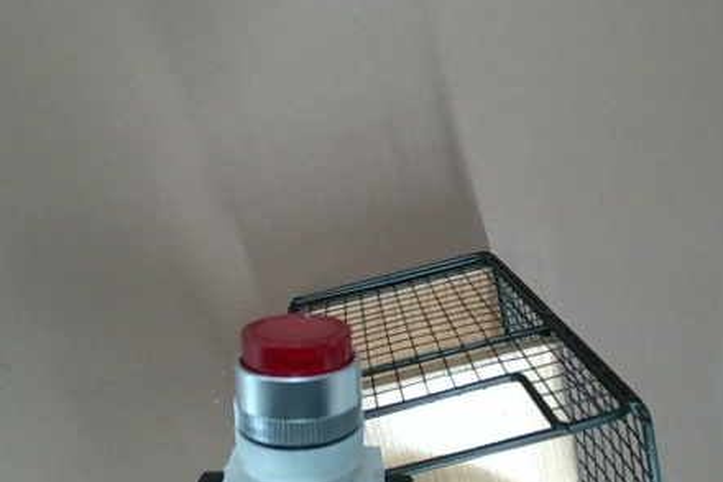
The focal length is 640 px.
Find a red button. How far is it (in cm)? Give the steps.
Location: (298, 342)
Opposite edges: (242, 344), (350, 344)
Size in pixels = 350 - 242 = 108 px
Actual size ≈ 2.3 cm
Distance = focal length × actual size / size in pixels = 640 × 2.3 / 108 = 13.6 cm
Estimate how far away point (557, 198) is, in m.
0.470
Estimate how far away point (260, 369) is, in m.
0.129
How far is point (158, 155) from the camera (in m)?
0.455
